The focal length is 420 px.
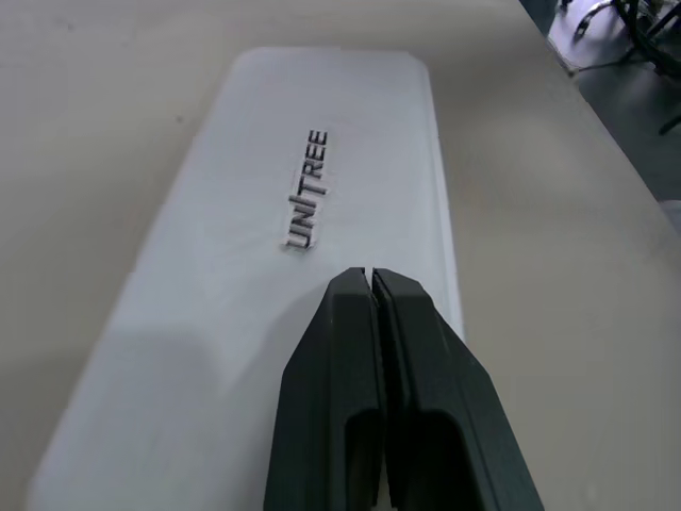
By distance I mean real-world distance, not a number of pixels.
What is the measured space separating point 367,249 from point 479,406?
0.055 m

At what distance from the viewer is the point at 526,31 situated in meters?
0.270

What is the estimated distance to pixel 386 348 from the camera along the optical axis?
70 mm

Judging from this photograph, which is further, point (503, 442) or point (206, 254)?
point (206, 254)

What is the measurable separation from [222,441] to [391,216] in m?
0.070

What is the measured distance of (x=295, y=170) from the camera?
0.125 metres

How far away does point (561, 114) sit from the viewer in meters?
0.212

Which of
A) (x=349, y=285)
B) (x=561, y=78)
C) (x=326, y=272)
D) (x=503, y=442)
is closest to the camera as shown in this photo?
(x=503, y=442)

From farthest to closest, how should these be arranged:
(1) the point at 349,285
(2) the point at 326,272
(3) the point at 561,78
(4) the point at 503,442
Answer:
1. (3) the point at 561,78
2. (2) the point at 326,272
3. (1) the point at 349,285
4. (4) the point at 503,442

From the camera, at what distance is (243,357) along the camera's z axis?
0.301ft

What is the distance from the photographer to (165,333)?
9.7 centimetres

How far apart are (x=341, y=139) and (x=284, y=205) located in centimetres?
3.2

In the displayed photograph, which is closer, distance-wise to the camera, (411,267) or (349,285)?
(349,285)

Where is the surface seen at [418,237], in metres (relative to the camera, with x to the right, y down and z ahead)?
(0.021, -0.005, 0.114)

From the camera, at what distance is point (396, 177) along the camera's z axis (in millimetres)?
126

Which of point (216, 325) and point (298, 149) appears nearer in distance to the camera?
point (216, 325)

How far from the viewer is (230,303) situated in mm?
100

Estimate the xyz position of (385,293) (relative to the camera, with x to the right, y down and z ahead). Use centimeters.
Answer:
(0.9, 0.7, 7.8)

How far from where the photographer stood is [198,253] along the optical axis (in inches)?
4.32

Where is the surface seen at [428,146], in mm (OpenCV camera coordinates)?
(30, -37, 140)

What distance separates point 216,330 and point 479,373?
58 mm

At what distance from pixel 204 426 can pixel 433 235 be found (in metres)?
0.074

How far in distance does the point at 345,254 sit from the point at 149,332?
50 millimetres
